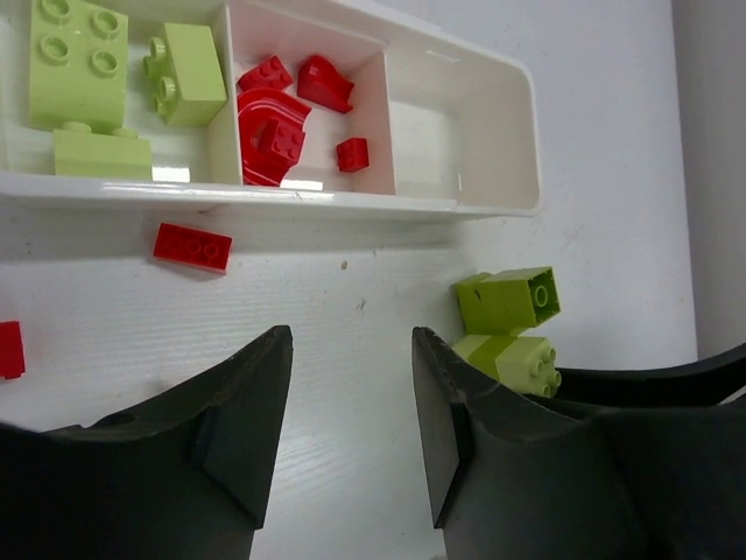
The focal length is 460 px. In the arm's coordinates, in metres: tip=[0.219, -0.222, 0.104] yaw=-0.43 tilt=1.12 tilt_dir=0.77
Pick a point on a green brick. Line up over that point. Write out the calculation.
Green brick: pixel (182, 64)
Spot straight below the gripper: (243, 336)
Offset right in the image ≈ -0.044 m
Offset up in the image ≈ 0.108 m
Image right, in the arm's axes = (cos(yaw), sin(yaw)) = (cos(-0.43), sin(-0.43)) = (0.909, -0.417)
Image up, in the arm's axes = (-sin(yaw), cos(yaw)) = (0.417, 0.909)
Move = offset right × image right + offset up × image up = -0.044 × (0.909, -0.417) + 0.108 × (0.417, 0.909) = (0.005, 0.117) m
New position = tip + move = (0.219, -0.222) + (0.005, 0.117) = (0.224, -0.105) m
Distance to move = √(0.005² + 0.117²) = 0.117 m
Lined up already (within 0.02 m)? 0.117 ≥ 0.02, so no
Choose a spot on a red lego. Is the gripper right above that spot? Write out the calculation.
Red lego: pixel (322, 84)
Spot straight below the gripper: (243, 336)
Offset right in the image ≈ 0.030 m
Offset up in the image ≈ 0.132 m
Image right, in the arm's axes = (cos(yaw), sin(yaw)) = (cos(-0.43), sin(-0.43)) = (0.909, -0.417)
Image up, in the arm's axes = (-sin(yaw), cos(yaw)) = (0.417, 0.909)
Move = offset right × image right + offset up × image up = 0.030 × (0.909, -0.417) + 0.132 × (0.417, 0.909) = (0.082, 0.107) m
New position = tip + move = (0.219, -0.222) + (0.082, 0.107) = (0.301, -0.115) m
Distance to move = √(0.082² + 0.107²) = 0.135 m
Lined up (within 0.02 m)? 0.135 ≥ 0.02, so no
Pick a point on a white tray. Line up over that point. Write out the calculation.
White tray: pixel (444, 107)
Spot straight below the gripper: (243, 336)
Offset right in the image ≈ 0.138 m
Offset up in the image ≈ 0.160 m
Image right, in the arm's axes = (cos(yaw), sin(yaw)) = (cos(-0.43), sin(-0.43)) = (0.909, -0.417)
Image up, in the arm's axes = (-sin(yaw), cos(yaw)) = (0.417, 0.909)
Move = offset right × image right + offset up × image up = 0.138 × (0.909, -0.417) + 0.160 × (0.417, 0.909) = (0.192, 0.088) m
New position = tip + move = (0.219, -0.222) + (0.192, 0.088) = (0.411, -0.134) m
Distance to move = √(0.192² + 0.088²) = 0.211 m
Lined up already (within 0.02 m)? 0.211 ≥ 0.02, so no
